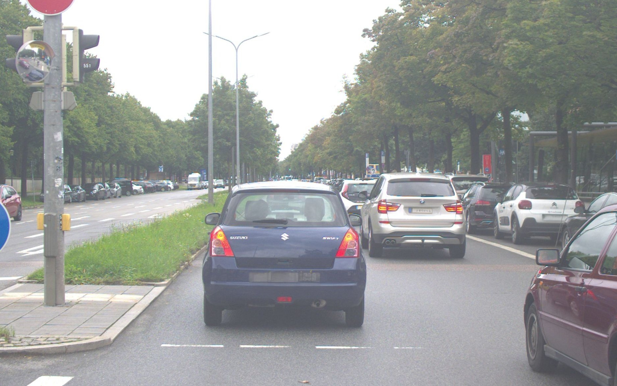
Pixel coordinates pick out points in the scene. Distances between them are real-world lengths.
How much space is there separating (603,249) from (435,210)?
42.4 ft

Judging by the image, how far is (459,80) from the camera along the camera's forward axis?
40.7 m

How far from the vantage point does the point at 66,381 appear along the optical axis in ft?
28.1

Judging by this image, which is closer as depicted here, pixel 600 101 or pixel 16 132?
pixel 600 101

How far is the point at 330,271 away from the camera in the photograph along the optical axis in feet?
35.8

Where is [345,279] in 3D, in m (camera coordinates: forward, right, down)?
(10.86, 0.35, 0.82)

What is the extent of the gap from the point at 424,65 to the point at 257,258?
36337 mm

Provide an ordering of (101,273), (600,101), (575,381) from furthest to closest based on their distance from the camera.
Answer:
(600,101)
(101,273)
(575,381)

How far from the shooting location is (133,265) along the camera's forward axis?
15.8m

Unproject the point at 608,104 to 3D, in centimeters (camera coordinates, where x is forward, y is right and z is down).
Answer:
(2864, 756, -222)

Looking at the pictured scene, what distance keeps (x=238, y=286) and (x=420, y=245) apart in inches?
410

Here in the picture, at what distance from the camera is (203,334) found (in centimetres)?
1101

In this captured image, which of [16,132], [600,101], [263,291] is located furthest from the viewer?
[16,132]

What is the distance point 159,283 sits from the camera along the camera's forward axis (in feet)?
50.3

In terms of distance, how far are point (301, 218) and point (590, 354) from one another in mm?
4099

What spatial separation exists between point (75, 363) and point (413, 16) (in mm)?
39767

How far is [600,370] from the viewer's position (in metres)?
7.30

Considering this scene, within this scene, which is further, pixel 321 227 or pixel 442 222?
pixel 442 222

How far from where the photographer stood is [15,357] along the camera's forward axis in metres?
9.58

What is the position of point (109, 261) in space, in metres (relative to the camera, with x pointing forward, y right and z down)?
(16.09, -2.82, 0.96)

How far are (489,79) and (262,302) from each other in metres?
31.4

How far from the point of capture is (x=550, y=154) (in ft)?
225

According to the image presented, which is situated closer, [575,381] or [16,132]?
[575,381]
